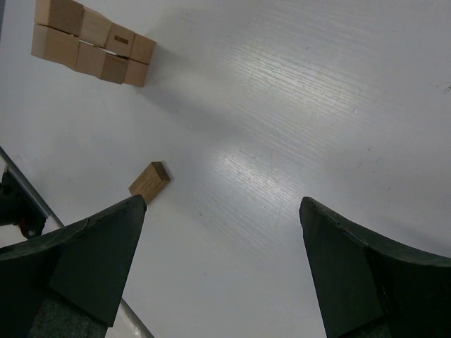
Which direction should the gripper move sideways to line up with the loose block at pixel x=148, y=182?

left

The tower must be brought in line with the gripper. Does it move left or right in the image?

right

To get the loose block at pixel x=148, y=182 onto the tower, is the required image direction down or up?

up

